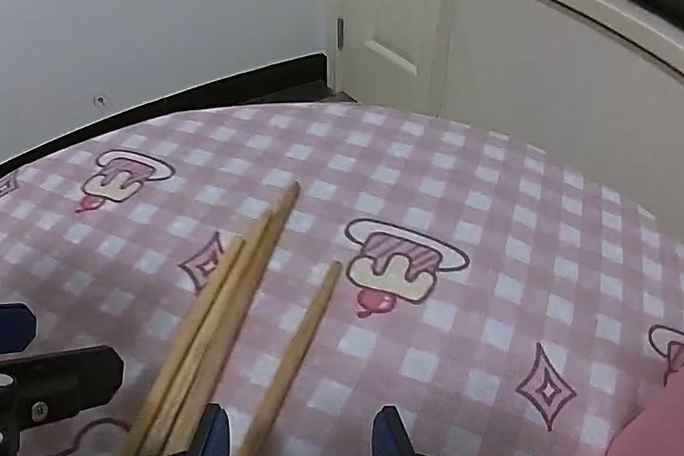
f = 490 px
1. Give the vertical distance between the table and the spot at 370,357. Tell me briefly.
Its height is 0.0 centimetres.
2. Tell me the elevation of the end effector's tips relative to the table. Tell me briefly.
The drop is 2.7 centimetres.
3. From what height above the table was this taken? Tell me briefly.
The camera is at 15.2 centimetres.
